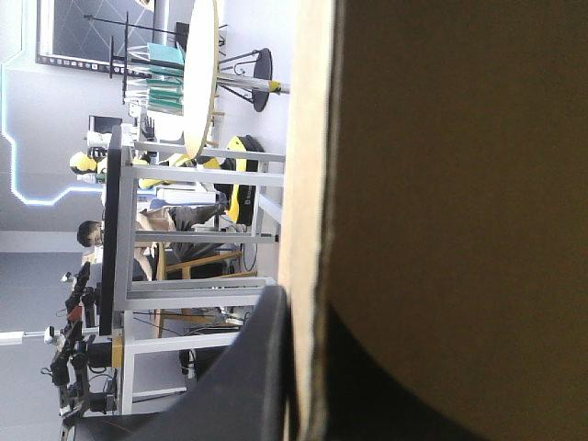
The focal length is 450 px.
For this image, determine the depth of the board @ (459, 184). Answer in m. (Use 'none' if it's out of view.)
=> Roughly 0.09 m.
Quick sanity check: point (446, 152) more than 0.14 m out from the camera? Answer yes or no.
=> No.
